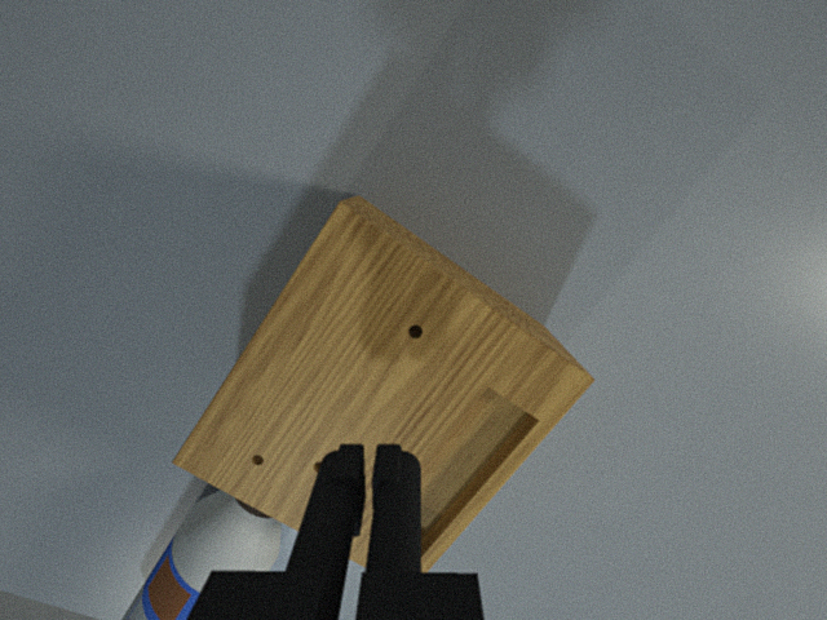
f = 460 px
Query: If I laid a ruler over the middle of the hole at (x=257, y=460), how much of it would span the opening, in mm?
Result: Approx. 5 mm
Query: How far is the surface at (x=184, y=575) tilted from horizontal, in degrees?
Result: Approx. 27 deg
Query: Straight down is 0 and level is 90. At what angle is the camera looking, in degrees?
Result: Approx. 16 deg
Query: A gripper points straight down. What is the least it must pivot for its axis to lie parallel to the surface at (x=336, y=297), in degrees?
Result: Approx. 90 deg
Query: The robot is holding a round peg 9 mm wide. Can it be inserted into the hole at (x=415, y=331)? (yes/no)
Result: No
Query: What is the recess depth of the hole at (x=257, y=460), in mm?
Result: Approx. 3 mm
